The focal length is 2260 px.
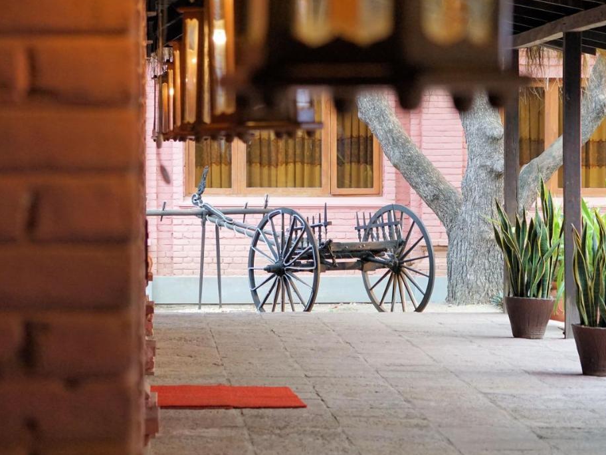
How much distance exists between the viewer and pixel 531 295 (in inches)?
587

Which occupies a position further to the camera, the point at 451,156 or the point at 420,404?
the point at 451,156

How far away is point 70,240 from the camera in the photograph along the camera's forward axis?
6.28 ft

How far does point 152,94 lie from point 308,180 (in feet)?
6.73

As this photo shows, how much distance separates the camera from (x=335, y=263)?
790 inches

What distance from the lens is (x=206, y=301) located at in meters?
24.3

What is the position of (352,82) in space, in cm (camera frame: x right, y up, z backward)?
(4, 13, -205)

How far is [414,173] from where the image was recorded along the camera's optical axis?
75.6ft

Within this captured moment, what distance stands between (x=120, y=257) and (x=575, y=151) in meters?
13.0

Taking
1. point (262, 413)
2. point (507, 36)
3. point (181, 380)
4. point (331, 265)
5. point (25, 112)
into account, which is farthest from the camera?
point (331, 265)

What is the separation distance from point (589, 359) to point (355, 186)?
13.8 meters

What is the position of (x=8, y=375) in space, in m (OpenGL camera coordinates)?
(-0.25, -0.12, -1.90)

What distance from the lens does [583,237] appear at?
1241 cm

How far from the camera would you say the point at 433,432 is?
883 cm

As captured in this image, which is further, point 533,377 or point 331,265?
point 331,265

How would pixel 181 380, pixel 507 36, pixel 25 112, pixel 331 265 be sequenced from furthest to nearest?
1. pixel 331 265
2. pixel 181 380
3. pixel 507 36
4. pixel 25 112

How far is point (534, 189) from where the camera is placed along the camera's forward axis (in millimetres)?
23310

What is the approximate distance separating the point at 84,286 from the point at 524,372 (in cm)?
1018

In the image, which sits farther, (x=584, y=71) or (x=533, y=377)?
(x=584, y=71)

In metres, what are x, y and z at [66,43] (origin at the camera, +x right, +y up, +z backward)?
(-0.20, 0.16, -1.92)

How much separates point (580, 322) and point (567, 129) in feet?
7.06

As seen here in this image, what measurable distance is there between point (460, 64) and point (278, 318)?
1449cm

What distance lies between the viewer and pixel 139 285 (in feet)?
6.84
